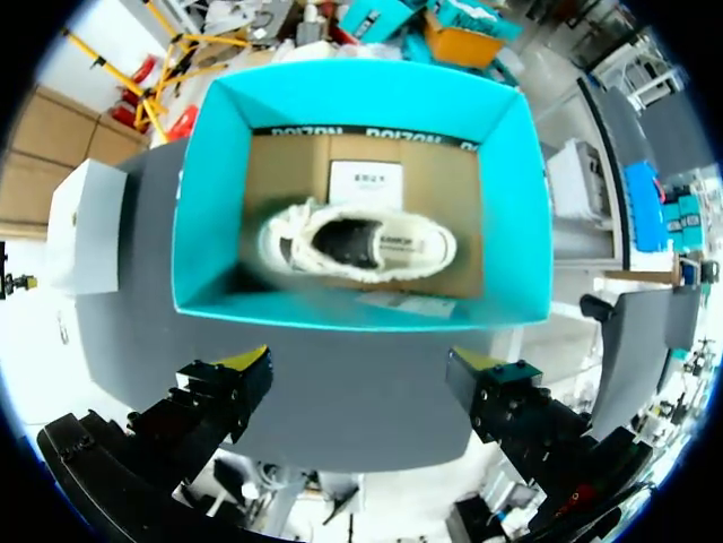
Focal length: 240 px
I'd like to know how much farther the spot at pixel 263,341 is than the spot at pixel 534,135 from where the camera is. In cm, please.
15.8 centimeters
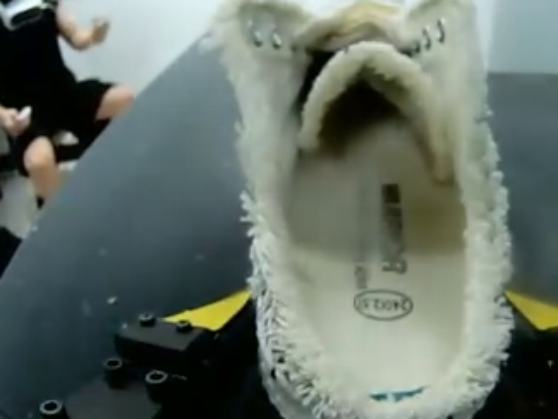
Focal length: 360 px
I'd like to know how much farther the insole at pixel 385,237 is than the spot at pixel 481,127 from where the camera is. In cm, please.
2.6 centimeters
